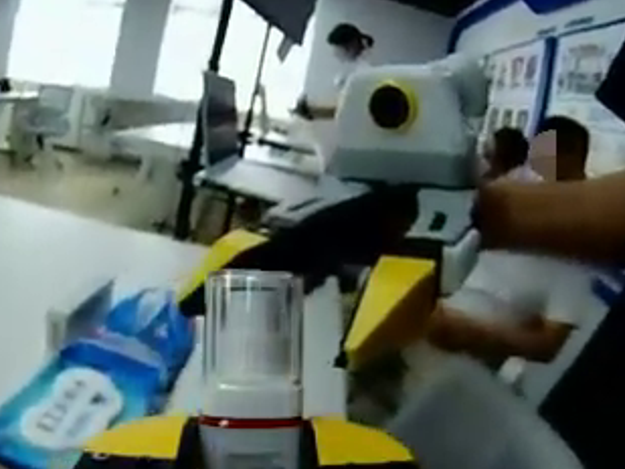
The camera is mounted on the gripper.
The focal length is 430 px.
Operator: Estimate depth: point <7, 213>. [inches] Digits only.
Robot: 28.8
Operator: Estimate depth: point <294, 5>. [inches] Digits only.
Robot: 41.8
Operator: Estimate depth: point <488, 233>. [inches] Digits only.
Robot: 11.0
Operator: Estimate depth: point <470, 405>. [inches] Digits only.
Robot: 12.8
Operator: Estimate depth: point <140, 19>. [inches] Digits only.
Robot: 157.6
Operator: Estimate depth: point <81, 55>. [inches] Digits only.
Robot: 158.5
